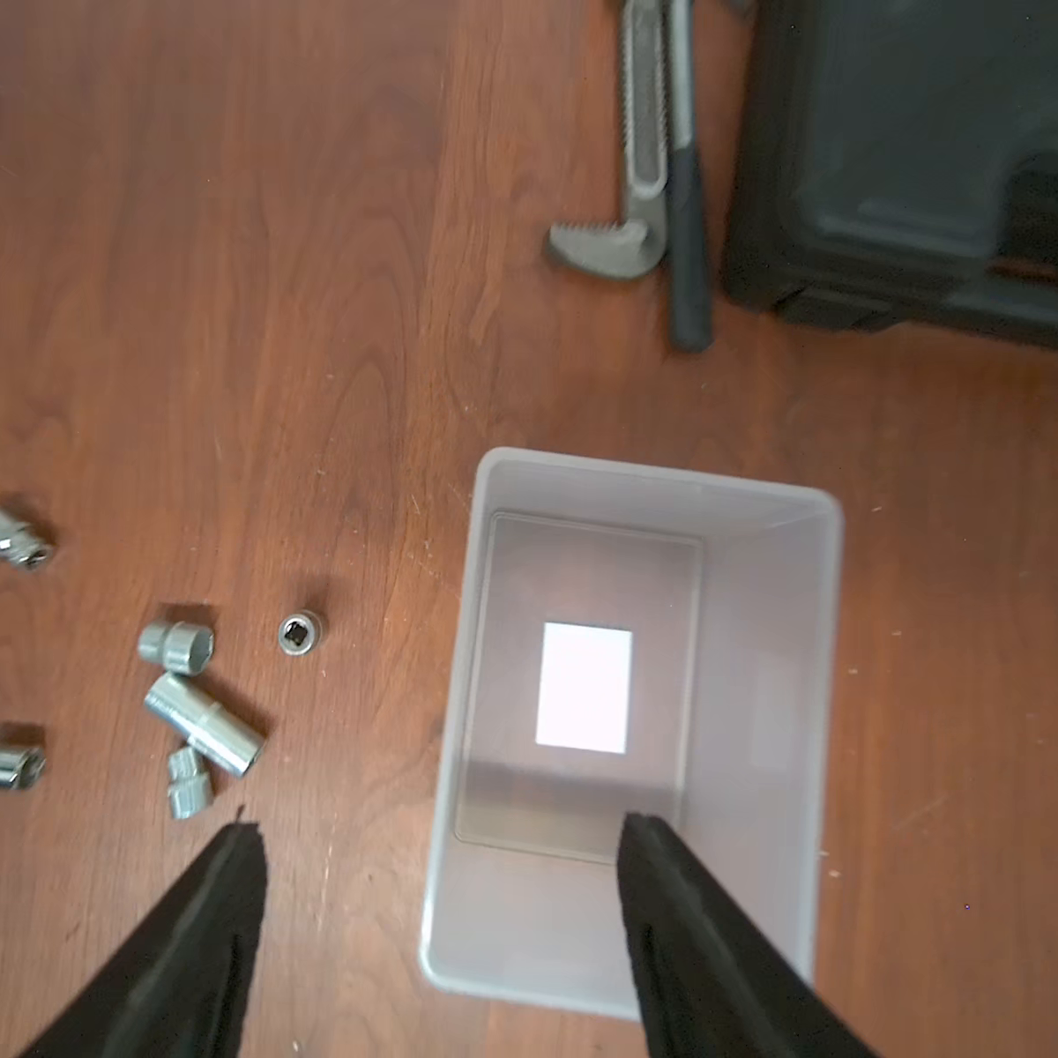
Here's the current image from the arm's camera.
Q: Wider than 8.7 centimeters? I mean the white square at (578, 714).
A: No
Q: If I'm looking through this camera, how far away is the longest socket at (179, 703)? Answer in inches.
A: Around 9 inches
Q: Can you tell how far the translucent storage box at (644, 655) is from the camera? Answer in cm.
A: Around 25 centimeters
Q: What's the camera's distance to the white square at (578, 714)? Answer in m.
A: Around 0.25 meters
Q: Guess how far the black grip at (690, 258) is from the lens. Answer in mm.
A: Around 260 millimeters
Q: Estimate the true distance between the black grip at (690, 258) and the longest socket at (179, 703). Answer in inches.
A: Around 11 inches
